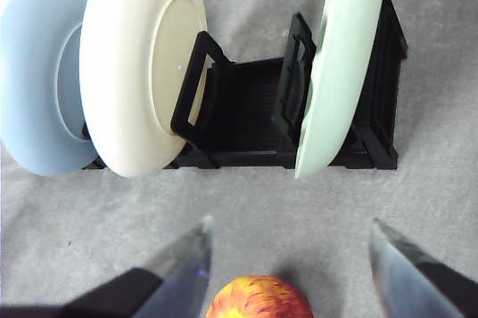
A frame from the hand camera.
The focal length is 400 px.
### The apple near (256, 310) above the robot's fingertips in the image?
no

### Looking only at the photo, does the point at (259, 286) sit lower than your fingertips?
yes

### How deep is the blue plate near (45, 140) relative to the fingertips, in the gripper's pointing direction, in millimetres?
185 millimetres

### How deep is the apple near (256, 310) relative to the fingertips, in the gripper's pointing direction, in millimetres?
83 millimetres

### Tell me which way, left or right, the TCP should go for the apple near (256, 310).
left

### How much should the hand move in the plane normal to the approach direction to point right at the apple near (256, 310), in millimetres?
22 millimetres left, then 110 millimetres down

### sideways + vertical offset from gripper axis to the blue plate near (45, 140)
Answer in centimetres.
19.4 centimetres left, then 3.3 centimetres down

